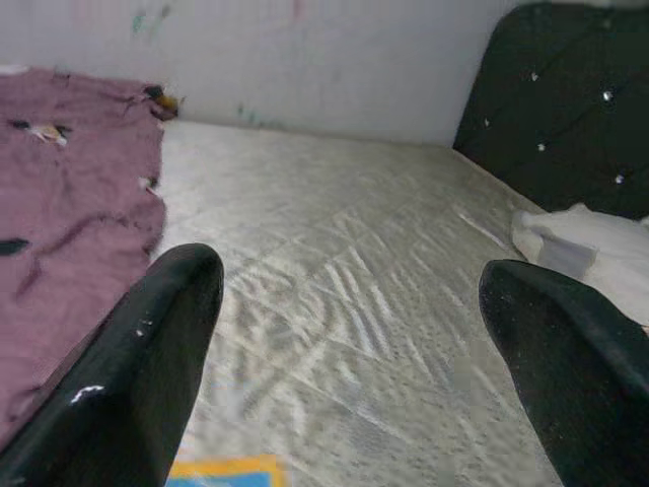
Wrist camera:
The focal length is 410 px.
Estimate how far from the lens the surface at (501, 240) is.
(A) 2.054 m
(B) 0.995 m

B

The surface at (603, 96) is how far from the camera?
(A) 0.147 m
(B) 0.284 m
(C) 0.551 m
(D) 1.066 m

D

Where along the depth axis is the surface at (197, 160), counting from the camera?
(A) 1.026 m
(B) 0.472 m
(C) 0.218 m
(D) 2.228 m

A

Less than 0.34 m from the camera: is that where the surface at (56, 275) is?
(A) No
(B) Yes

A

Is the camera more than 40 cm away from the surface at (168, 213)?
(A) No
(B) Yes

B

